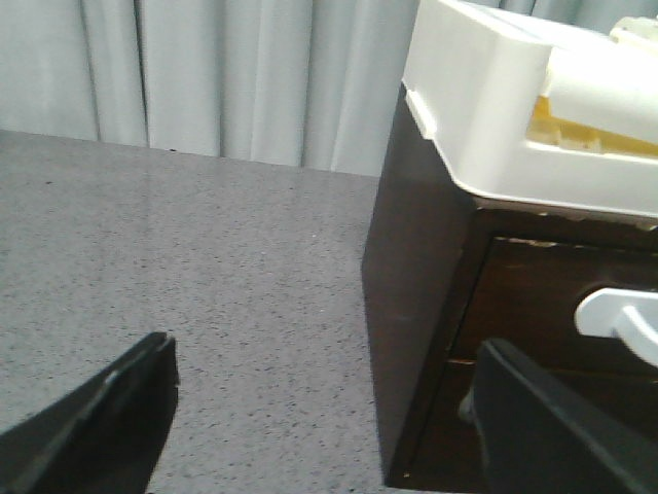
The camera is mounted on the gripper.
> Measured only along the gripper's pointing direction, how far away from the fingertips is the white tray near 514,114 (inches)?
roughly 5.3in
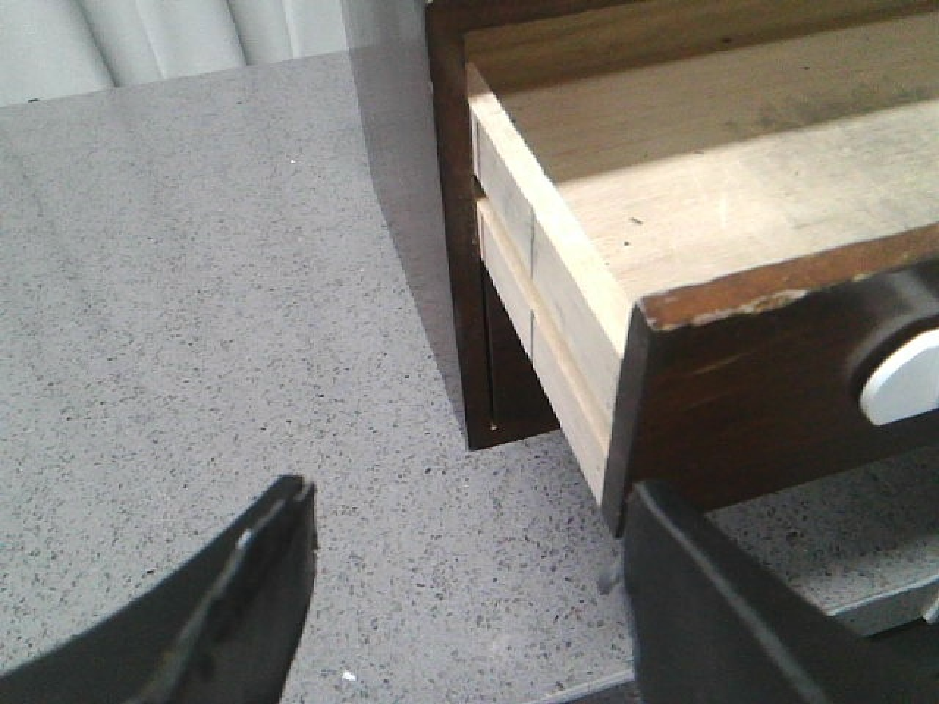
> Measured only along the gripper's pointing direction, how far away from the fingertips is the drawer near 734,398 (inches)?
roughly 1.5in
